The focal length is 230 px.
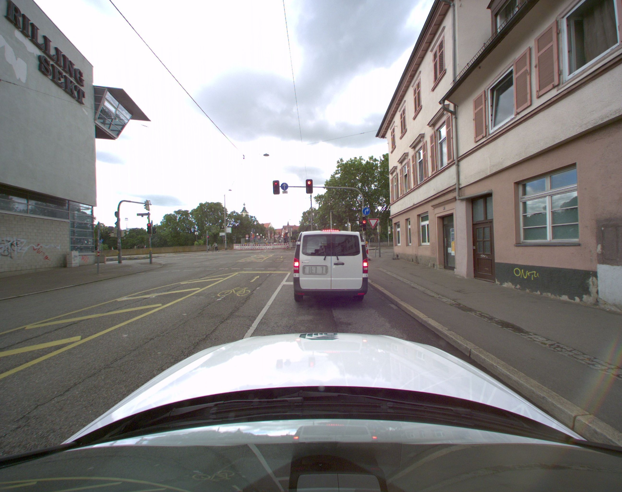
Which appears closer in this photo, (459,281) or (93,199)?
(459,281)

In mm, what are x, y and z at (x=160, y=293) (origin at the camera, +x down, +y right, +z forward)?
(1505, -4798, 7195)

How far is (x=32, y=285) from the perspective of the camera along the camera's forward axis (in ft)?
33.4

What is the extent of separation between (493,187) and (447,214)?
292cm

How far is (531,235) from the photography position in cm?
651

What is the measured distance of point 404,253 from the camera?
16.5 meters

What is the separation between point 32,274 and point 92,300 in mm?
11737

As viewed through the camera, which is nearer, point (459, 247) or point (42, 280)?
point (459, 247)

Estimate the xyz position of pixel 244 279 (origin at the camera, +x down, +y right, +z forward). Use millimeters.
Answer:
(1450, -3042, 9964)

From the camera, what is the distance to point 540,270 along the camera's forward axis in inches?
240

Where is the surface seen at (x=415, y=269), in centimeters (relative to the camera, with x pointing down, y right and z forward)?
(123, 500, 1160)

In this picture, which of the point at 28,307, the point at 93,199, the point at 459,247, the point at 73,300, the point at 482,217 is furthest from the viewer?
the point at 93,199

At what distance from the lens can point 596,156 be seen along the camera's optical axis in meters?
4.82

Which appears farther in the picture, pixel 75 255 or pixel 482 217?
pixel 75 255

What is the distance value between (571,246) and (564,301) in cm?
126

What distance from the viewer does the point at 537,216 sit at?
6.33m

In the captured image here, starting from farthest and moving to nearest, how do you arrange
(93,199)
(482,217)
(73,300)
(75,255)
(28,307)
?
(93,199) → (75,255) → (482,217) → (73,300) → (28,307)

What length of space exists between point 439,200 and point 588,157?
6.01 m

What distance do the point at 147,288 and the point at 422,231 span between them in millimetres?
13769

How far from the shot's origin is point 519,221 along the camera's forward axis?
6.85 metres

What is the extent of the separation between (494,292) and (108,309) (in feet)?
33.3

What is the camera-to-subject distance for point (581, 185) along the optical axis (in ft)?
16.8

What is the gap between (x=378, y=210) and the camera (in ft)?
169
